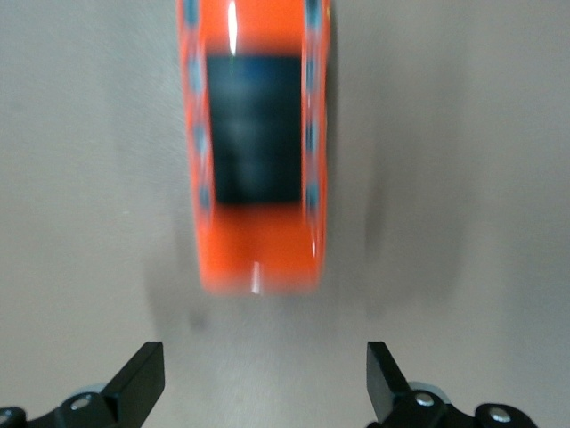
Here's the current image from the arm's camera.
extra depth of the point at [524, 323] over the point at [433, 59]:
3.6 centimetres
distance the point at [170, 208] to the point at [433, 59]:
13.2 centimetres
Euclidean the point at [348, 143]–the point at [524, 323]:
13.5 centimetres
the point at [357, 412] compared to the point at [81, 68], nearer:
the point at [81, 68]
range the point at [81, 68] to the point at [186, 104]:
4.5 centimetres
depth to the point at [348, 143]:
15.3 centimetres
